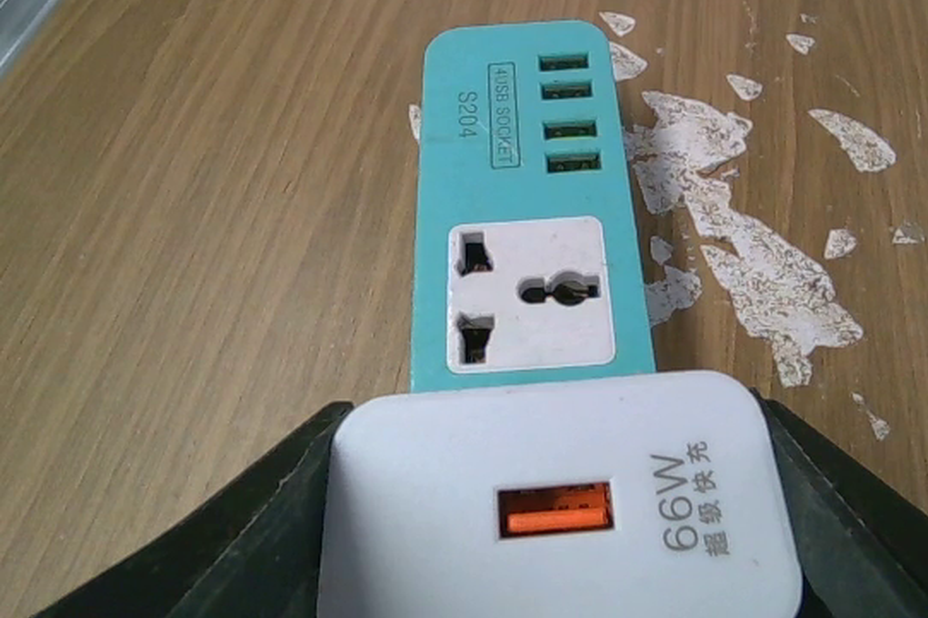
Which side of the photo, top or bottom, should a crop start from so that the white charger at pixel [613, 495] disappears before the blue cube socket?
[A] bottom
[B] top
[A]
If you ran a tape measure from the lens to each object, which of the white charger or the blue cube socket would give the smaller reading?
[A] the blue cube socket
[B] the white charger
[B]
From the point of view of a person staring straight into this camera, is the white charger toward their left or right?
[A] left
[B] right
[A]
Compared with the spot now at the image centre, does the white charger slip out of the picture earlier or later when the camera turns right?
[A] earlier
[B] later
[B]
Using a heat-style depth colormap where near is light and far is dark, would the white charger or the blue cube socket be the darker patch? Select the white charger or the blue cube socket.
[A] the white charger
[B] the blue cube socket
[B]
